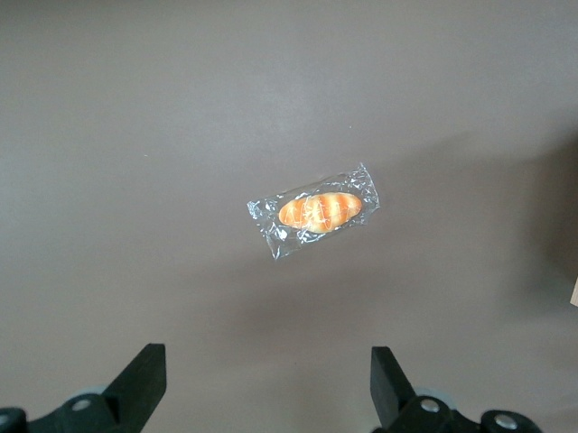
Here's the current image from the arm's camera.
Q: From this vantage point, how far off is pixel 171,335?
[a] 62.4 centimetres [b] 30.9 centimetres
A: a
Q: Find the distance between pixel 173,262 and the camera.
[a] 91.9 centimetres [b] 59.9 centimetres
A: b
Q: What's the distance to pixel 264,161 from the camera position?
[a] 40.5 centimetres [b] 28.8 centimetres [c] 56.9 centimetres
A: c
